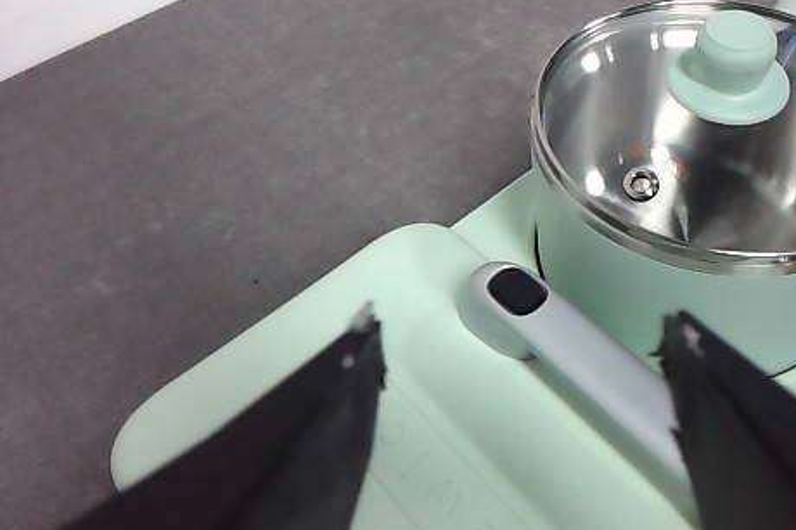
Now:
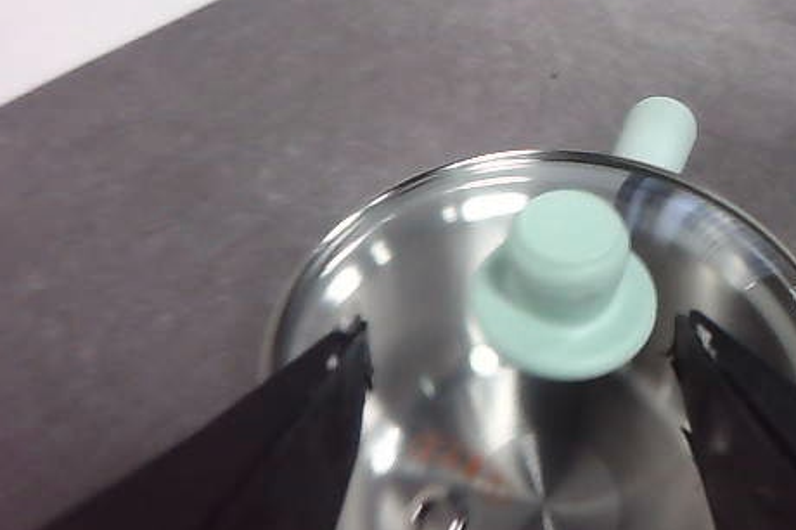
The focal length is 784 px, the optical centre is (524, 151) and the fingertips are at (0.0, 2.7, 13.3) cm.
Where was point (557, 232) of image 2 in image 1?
[731, 30]
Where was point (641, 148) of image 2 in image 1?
[791, 12]
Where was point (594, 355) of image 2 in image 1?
[745, 112]
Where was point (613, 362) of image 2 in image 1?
[757, 118]
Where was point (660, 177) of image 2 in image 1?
out of view
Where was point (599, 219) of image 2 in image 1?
[759, 25]
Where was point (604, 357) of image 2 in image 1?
[752, 114]
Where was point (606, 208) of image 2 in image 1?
[765, 22]
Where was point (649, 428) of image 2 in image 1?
[759, 207]
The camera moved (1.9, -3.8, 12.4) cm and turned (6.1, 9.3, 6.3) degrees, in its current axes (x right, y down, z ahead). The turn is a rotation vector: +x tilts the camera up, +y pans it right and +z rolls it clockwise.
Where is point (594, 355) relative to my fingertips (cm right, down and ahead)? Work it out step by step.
In image 1: (745, 112)
Lens distortion: small
Without the rotation = (745, 112) rotated by (-6.1, -9.3, -6.3) degrees = (612, 179)
Shift in y = 179 - 355 = -176 px
Pixels from centre = 179 - 151 = 28 px
Depth = (focal length * move down - pixels from centre * move ahead) / shift = (784 * (-3.8) - 28 * 12.4) / (-176) = (-2979.2 - 347.2) / (-176) = -3326.4 / (-176) = 18.9 cm
Right of the camera = (x - centre x) * depth / focal length = (594 - 524) * 18.9 / 784 = 1.7 cm
Down from the camera = (y - centre y) * depth / focal length = (355 - 151) * 18.9 / 784 = 4.9 cm
Offset = (right, down, depth) - fingertips = (1.7, 4.9, 18.9) - (0.0, 2.7, 13.3) = (1.7, 2.2, 5.6) cm
Between the fingers? no
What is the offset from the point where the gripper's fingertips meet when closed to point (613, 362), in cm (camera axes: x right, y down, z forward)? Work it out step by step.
In image 1: (757, 118)
Lens distortion: small
Without the rotation = (757, 118) rotated by (-6.1, -9.3, -6.3) degrees = (624, 184)
Shift in y = 184 - 362 = -178 px
Pixels from centre = 184 - 151 = 33 px
Depth = (focal length * move down - pixels from centre * move ahead) / shift = (784 * (-3.8) - 33 * 12.4) / (-178) = (-2979.2 - 409.2) / (-178) = -3388.4 / (-178) = 19.0 cm
Right of the camera = (x - centre x) * depth / focal length = (613 - 524) * 19.0 / 784 = 2.2 cm
Down from the camera = (y - centre y) * depth / focal length = (362 - 151) * 19.0 / 784 = 5.1 cm
Offset = (right, down, depth) - fingertips = (2.2, 5.1, 19.0) - (0.0, 2.7, 13.3) = (2.2, 2.4, 5.7) cm
Between the fingers? no
